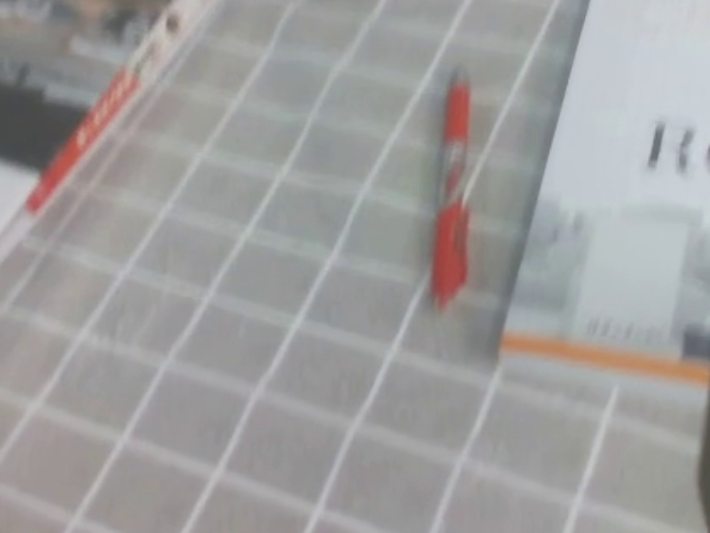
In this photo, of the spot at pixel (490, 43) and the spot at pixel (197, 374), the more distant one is the spot at pixel (490, 43).
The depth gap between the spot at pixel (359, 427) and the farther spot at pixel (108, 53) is 130 millimeters.
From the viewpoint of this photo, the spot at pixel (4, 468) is 457 millimeters away.
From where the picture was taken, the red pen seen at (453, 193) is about 486 millimeters away.
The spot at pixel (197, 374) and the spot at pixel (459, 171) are 156 millimeters apart.
